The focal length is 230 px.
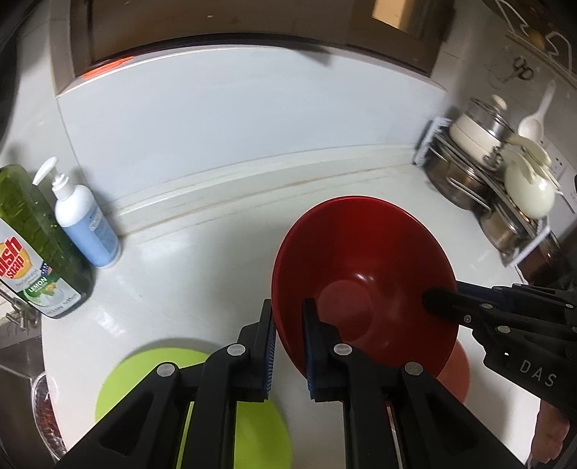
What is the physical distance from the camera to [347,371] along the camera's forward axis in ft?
0.217

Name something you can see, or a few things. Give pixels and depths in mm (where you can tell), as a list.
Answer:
- green dish-soap bottle [23, 251]
- glossy red bowl [364, 277]: 169 mm
- white-and-blue pump bottle [86, 224]
- lime-green plate [153, 360]

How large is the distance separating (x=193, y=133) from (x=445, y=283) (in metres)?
0.324

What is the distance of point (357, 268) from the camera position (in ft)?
0.553

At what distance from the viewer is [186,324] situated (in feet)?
0.811

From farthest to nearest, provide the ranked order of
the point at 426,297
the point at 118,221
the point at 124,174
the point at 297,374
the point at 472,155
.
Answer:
the point at 472,155, the point at 118,221, the point at 124,174, the point at 297,374, the point at 426,297

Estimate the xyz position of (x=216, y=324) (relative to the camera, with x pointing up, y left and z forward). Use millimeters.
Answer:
(-107, 86, 254)

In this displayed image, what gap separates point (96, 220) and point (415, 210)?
563 millimetres

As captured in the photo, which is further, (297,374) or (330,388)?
(297,374)

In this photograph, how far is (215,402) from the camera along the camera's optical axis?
0.050 m

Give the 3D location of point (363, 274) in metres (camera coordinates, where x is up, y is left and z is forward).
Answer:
(-0.030, -0.057, 0.169)

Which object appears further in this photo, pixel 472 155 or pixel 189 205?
pixel 472 155

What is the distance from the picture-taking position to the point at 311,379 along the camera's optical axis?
6.7 centimetres

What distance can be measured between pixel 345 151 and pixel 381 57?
0.233m

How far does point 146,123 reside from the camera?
227mm

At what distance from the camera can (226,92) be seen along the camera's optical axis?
0.827 feet

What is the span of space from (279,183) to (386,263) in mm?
286

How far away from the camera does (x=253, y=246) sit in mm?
334
